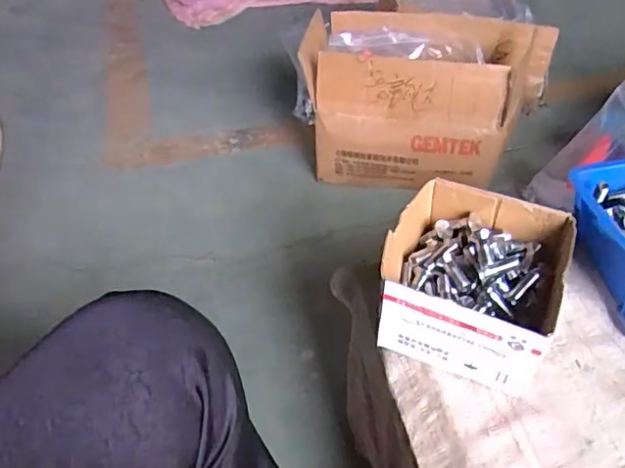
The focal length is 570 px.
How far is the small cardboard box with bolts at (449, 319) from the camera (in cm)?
49.8
